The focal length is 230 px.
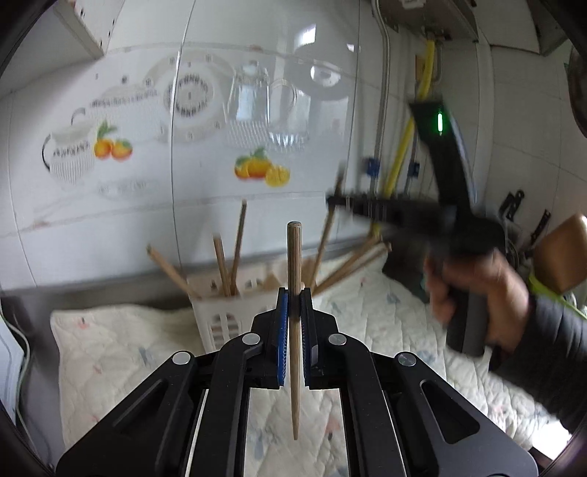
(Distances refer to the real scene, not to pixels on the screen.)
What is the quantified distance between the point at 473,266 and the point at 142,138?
0.388m

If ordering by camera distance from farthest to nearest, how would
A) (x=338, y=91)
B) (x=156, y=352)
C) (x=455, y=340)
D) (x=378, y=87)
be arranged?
(x=378, y=87) → (x=338, y=91) → (x=156, y=352) → (x=455, y=340)

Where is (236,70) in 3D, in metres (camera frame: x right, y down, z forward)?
(-0.089, -0.251, 0.264)

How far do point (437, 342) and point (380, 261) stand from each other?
10.61 inches

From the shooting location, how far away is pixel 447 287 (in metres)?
0.148

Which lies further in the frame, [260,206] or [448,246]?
[260,206]

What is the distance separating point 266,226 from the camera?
1.328 feet

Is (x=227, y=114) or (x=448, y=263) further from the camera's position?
(x=227, y=114)

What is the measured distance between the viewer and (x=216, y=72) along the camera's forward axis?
0.252 metres

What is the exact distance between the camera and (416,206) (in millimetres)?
127

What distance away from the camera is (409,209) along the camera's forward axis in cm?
13.0

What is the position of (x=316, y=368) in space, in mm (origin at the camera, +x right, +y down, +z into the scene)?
(7, 44, 67)

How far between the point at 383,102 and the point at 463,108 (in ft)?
0.990

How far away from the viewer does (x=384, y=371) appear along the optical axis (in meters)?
0.067

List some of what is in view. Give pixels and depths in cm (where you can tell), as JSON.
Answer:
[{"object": "wooden chopstick", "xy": [294, 264]}, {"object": "quilted mat", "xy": [110, 352]}, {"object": "white utensil holder", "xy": [217, 316], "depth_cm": 25.4}]

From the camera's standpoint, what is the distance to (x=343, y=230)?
20.05 inches

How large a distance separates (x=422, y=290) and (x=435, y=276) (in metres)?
0.465

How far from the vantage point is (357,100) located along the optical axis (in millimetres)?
388
